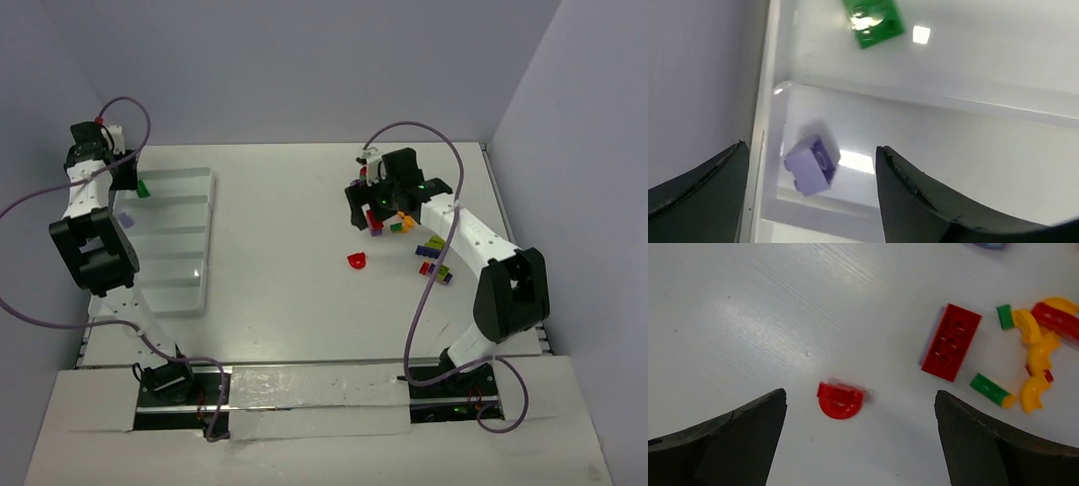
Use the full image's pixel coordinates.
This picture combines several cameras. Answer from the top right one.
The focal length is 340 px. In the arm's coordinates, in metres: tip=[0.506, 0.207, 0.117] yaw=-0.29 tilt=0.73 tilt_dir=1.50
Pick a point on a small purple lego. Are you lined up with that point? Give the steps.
Small purple lego: at (811, 164)
Going straight down, the gripper lands at: (843, 112)
Gap right in the picture ≈ -0.017 m
Gap up in the picture ≈ -0.031 m
Picture right, in the arm's axes = (cos(yaw), sin(yaw)) = (cos(-0.29), sin(-0.29)) = (0.958, -0.286)
Picture up, in the arm's axes = (-sin(yaw), cos(yaw)) = (0.286, 0.958)
Move = gap right × picture right + gap up × picture up = -0.017 × (0.958, -0.286) + (-0.031) × (0.286, 0.958) = (-0.025, -0.025) m
New position = tip + move = (0.506, 0.207) + (-0.025, -0.025) = (0.481, 0.182) m
Distance to move = √((-0.025)² + (-0.025)²) = 0.035 m
Lined up (within 0.02 m)? 0.035 ≥ 0.02, so no
